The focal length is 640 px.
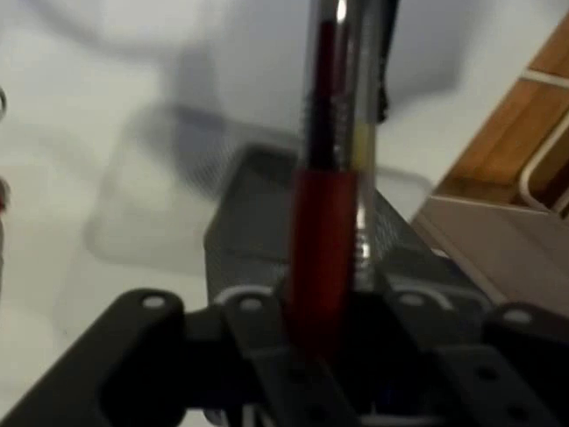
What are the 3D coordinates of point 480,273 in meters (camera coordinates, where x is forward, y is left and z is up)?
(0.966, -0.279, -0.087)

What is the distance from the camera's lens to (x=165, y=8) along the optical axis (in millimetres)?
262

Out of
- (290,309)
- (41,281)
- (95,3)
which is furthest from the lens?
(41,281)

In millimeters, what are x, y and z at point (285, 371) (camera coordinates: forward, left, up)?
(101, 0, -24)

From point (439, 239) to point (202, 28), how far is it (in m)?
0.824

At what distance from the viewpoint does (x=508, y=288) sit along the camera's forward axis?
942 millimetres

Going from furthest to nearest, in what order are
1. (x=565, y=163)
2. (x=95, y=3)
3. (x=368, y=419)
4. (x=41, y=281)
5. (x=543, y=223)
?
(x=565, y=163)
(x=543, y=223)
(x=41, y=281)
(x=95, y=3)
(x=368, y=419)

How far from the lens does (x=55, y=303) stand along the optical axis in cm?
35.0

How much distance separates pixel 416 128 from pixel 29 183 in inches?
7.63

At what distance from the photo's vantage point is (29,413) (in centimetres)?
9.2

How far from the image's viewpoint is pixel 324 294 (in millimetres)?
128

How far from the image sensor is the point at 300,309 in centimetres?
12.7

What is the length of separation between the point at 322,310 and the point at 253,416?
0.025 metres

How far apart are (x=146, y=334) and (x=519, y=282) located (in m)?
0.932

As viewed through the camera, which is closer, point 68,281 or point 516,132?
point 68,281

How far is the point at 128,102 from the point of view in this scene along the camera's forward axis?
285mm

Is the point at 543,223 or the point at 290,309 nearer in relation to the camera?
the point at 290,309

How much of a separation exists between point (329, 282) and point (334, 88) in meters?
0.038

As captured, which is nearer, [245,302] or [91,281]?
[245,302]

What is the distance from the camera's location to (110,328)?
0.376 feet

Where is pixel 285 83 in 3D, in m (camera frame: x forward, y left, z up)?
(0.299, 0.000, 0.060)

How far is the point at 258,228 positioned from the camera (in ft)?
0.959

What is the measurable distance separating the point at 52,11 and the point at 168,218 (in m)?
0.122
